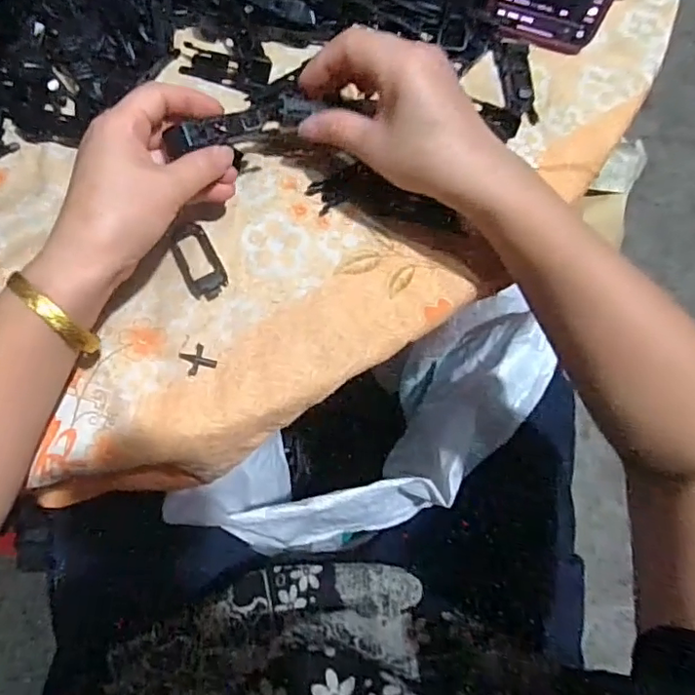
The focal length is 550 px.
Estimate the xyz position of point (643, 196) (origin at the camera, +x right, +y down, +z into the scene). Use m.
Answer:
(0.606, -0.327, 1.252)

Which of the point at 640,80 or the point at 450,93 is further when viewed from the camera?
the point at 640,80

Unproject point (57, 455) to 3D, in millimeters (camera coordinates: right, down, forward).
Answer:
(-163, 61, 296)

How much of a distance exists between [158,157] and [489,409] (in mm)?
379

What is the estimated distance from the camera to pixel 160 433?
307mm

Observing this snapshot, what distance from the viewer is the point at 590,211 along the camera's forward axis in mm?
694

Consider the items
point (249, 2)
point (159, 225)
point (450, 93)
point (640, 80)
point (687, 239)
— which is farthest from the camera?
point (687, 239)

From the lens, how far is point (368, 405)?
34.61 inches

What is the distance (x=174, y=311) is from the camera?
1.067ft

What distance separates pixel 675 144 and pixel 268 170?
1139mm

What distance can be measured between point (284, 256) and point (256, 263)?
0.018m

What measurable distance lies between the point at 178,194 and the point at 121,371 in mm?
113

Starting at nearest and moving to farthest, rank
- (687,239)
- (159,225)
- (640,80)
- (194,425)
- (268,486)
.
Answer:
(159,225)
(194,425)
(640,80)
(268,486)
(687,239)

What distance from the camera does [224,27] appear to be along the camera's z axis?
1.160 feet

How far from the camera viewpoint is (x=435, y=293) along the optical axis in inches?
13.83

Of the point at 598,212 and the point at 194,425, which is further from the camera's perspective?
the point at 598,212

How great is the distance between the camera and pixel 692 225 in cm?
121.0

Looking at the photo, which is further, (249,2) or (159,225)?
(249,2)

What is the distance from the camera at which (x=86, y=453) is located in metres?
0.298

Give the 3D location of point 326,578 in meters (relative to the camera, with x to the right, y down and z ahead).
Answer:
(-0.023, 0.176, 0.463)

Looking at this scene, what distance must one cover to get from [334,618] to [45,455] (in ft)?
0.766

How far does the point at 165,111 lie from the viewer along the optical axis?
0.889ft

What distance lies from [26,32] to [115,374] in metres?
0.244
